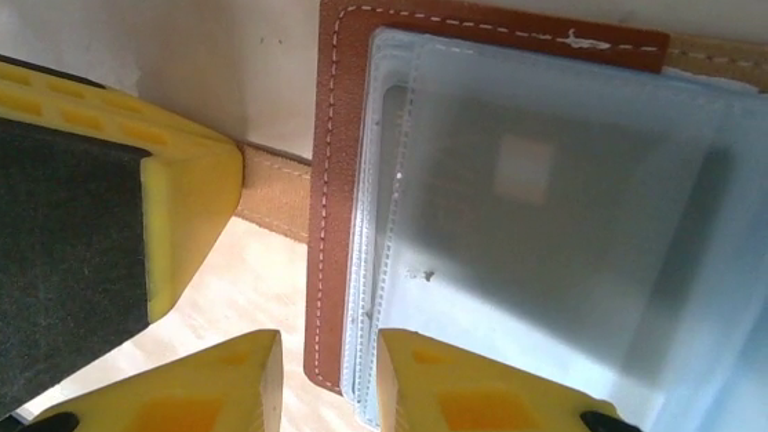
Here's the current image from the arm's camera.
- How far off is the reddish-brown stitched-leather card holder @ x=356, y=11 from whoever took this picture?
- 10.0 centimeters
- To line the hand up with the reddish-brown stitched-leather card holder, how far left or right, and how far up or down?
- right: 0.5 centimeters, up: 5.2 centimeters
